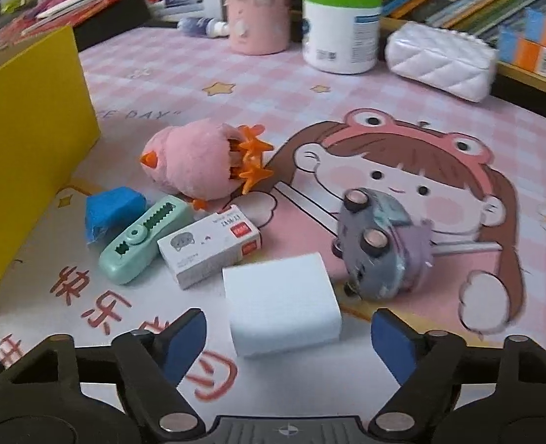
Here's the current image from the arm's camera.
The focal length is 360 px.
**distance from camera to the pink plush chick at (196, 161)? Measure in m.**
approx. 0.229 meters

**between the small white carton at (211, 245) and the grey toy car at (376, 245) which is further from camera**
the small white carton

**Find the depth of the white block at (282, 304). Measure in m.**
approx. 0.164 meters

